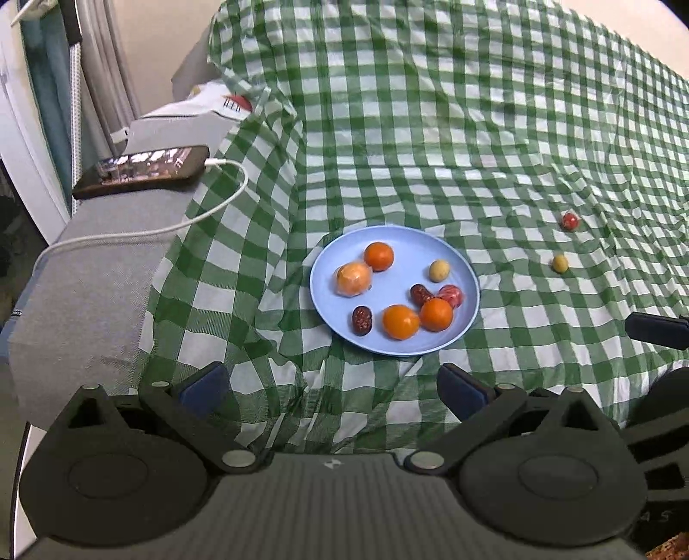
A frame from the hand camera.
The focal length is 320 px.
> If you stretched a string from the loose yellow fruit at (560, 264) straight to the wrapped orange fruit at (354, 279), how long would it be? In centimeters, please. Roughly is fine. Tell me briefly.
I get 32 cm.
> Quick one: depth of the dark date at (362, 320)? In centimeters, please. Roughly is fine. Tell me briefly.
The depth is 34 cm.
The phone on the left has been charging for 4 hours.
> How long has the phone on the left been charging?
The phone has been charging for 4 hours.
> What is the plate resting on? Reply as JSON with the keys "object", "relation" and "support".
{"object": "plate", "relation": "on", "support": "green and white checked cloth"}
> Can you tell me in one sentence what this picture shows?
A two-fingered gripper faces a light blue plate of small orange, red and yellow fruit-like items on a green and white checked cloth, with two more small round items on the cloth and a phone plugged into a white cable off to the left.
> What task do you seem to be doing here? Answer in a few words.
Moving small fruit-like items to or from a plate
